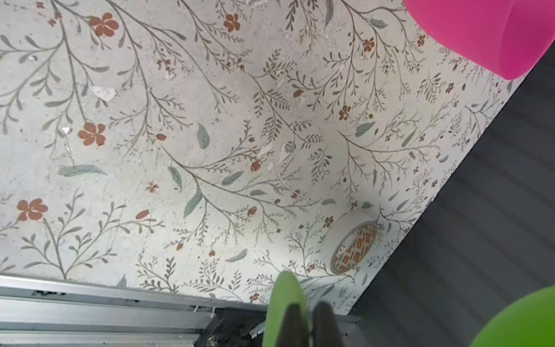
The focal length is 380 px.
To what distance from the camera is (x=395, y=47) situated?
15.82 inches

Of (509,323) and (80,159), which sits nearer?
(509,323)

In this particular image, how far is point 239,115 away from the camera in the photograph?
33.4cm

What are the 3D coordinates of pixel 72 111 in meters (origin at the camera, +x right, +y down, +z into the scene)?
(-0.134, -0.040, 0.257)

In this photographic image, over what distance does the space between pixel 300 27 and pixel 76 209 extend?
0.220 meters

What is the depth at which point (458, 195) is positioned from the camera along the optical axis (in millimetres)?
752

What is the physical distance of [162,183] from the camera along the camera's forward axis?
1.091ft

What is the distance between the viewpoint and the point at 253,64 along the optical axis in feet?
1.024

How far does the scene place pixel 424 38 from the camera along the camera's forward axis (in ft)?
1.386

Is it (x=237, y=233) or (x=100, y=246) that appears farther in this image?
(x=237, y=233)

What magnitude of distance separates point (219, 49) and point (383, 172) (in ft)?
1.088

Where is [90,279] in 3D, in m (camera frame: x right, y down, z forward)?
(-0.155, 0.079, 0.348)

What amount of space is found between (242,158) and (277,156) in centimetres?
4.1

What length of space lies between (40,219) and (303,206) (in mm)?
268

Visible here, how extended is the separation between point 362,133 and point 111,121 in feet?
0.943

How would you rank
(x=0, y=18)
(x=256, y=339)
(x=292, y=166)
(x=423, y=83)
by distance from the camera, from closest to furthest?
(x=0, y=18), (x=292, y=166), (x=423, y=83), (x=256, y=339)

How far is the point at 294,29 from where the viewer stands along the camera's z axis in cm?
31.4

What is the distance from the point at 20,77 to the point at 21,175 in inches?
2.60

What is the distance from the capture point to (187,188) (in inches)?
13.80

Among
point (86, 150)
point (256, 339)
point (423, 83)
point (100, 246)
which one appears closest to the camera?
point (86, 150)

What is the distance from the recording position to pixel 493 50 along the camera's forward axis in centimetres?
19.1

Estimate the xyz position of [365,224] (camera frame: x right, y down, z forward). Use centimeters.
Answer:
(13.3, 6.8, 57.1)

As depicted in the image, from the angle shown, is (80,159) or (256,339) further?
(256,339)
